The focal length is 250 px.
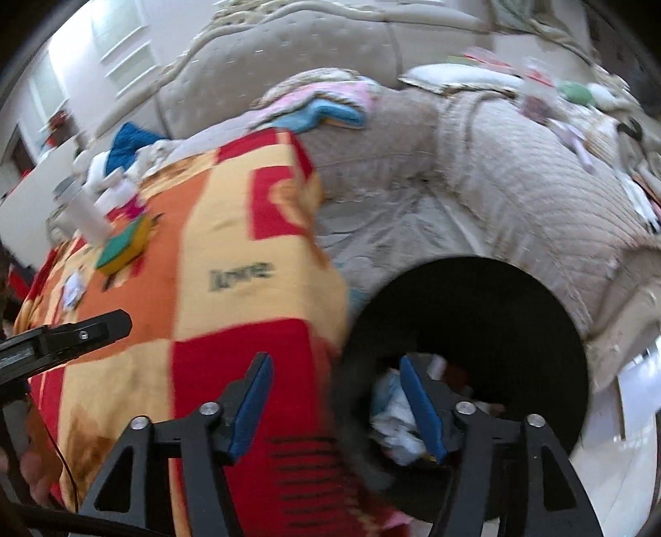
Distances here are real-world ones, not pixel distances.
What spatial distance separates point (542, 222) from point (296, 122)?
2.744 feet

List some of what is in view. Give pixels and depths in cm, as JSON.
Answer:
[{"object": "sponge", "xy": [124, 244], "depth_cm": 24.1}, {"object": "black trash bin", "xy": [537, 331], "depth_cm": 17.2}, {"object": "beige sofa", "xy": [517, 186], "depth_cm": 50.3}]

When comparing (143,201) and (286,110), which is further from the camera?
(286,110)

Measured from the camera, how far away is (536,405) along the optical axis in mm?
167

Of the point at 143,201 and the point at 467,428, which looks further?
the point at 143,201

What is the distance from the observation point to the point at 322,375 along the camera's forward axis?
16.1 centimetres

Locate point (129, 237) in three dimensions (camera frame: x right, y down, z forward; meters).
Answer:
(-0.260, -0.072, 0.244)

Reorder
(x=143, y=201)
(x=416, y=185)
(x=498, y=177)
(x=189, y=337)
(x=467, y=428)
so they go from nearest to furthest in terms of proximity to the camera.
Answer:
1. (x=467, y=428)
2. (x=189, y=337)
3. (x=143, y=201)
4. (x=498, y=177)
5. (x=416, y=185)

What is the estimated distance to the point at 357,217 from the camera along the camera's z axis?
97.4 cm

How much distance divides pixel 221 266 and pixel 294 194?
0.402 feet

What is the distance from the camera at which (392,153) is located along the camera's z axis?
35.10 inches

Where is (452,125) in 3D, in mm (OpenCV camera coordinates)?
(452, -634, 728)

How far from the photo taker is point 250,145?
1.288 feet

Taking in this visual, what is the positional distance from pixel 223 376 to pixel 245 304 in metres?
0.056

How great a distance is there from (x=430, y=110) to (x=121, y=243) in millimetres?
1110

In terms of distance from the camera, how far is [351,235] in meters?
0.925

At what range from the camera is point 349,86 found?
710mm

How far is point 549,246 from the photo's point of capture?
0.422 meters
